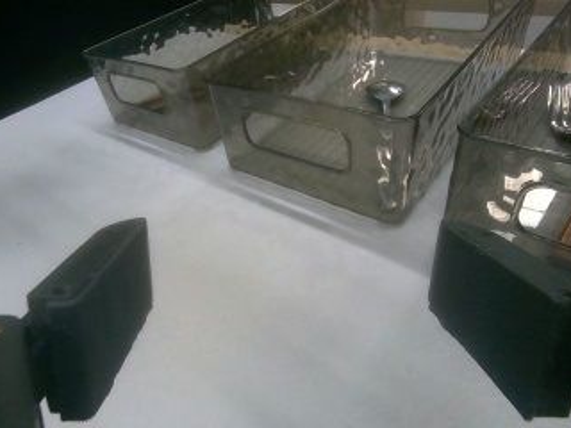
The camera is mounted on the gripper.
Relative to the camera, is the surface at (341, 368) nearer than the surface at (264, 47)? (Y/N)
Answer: Y.
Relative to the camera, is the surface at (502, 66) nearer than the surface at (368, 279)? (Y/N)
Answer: N.
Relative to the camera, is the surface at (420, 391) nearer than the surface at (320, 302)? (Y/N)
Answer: Y.
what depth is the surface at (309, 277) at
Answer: It's roughly 0.229 m from the lens.
